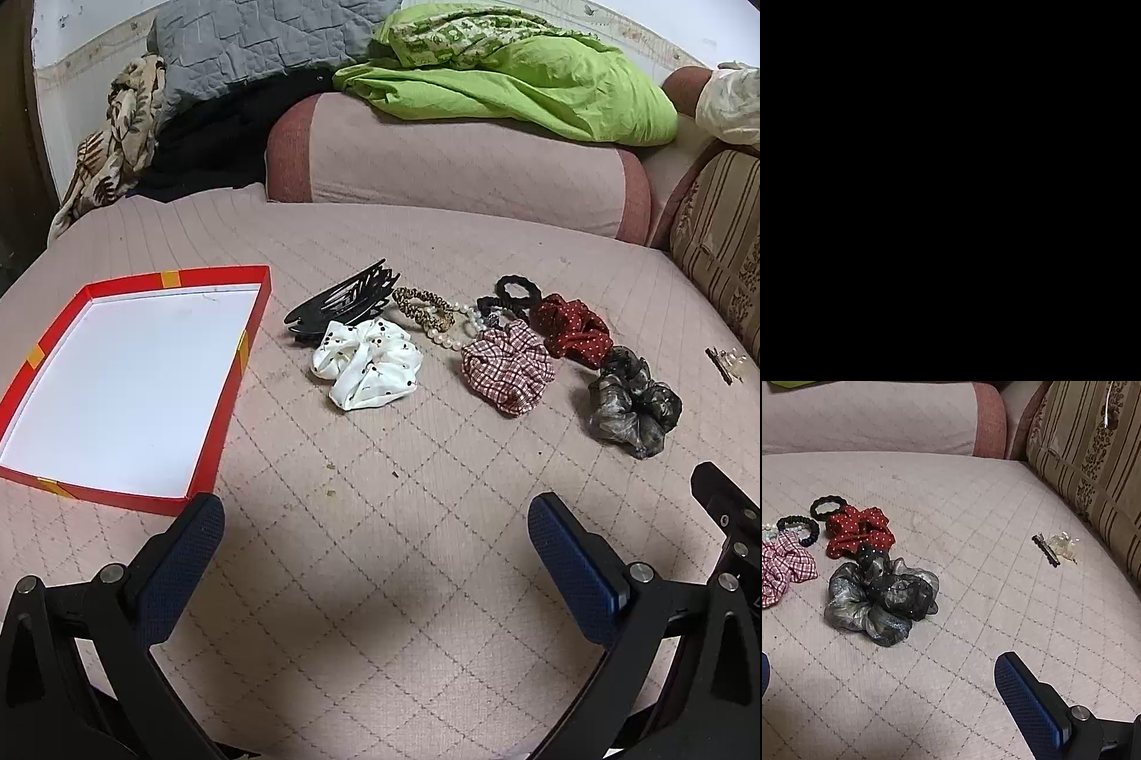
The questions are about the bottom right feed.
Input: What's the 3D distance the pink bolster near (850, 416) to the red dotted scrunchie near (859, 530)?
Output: roughly 39.0 cm
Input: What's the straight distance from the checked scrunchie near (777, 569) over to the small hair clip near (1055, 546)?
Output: roughly 37.0 cm
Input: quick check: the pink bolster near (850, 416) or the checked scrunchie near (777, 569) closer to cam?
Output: the checked scrunchie
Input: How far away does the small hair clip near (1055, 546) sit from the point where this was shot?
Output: roughly 39.9 cm
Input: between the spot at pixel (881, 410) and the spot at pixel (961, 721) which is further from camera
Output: the spot at pixel (881, 410)
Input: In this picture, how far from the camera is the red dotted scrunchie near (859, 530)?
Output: roughly 30.8 cm
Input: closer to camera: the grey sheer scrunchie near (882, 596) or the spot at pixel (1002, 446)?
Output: the grey sheer scrunchie near (882, 596)
